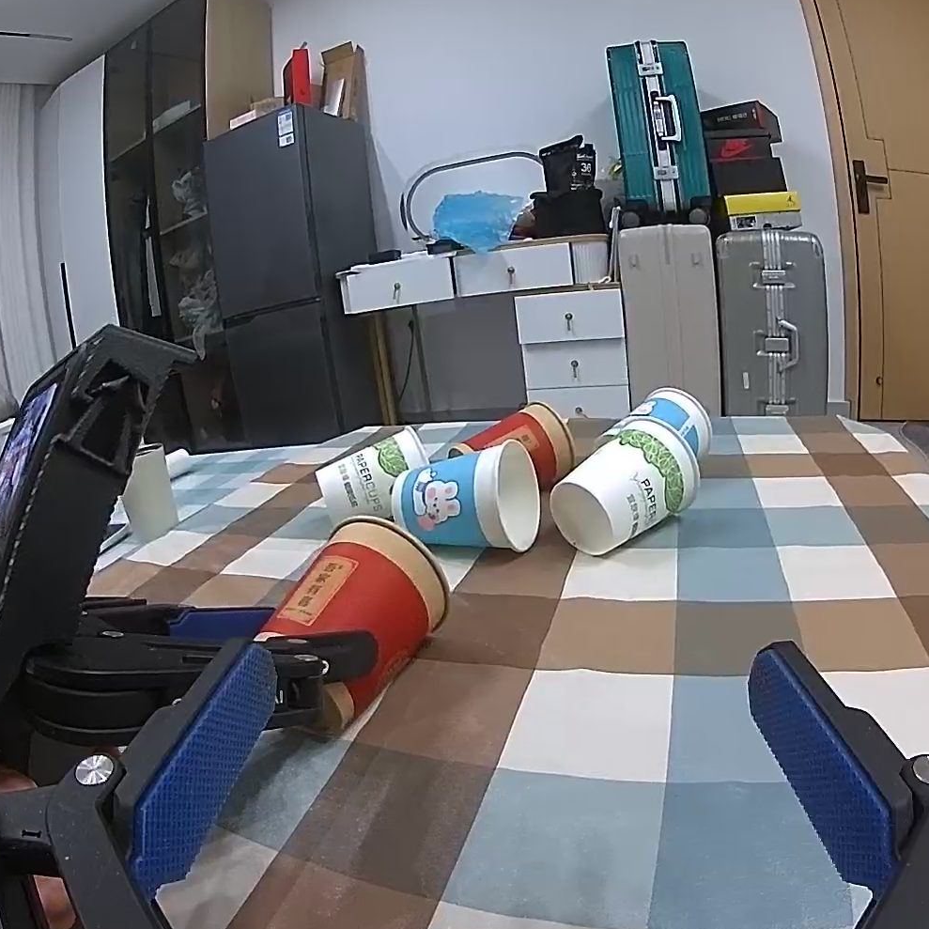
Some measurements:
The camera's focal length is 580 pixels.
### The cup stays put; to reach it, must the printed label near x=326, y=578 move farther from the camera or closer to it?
Farther.

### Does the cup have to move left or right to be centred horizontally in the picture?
Left.

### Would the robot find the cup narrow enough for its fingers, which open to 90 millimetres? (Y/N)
Y.

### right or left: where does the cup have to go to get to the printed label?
Left.

